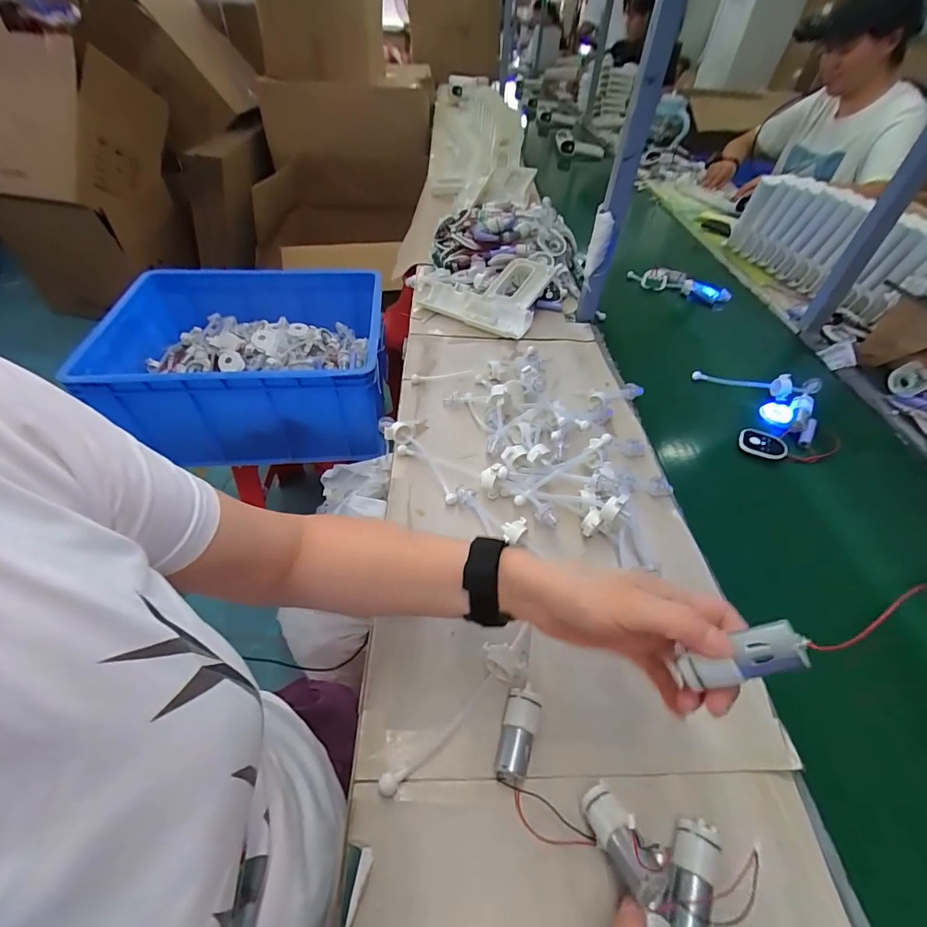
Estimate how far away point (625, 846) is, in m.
0.278
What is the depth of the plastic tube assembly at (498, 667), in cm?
35.0
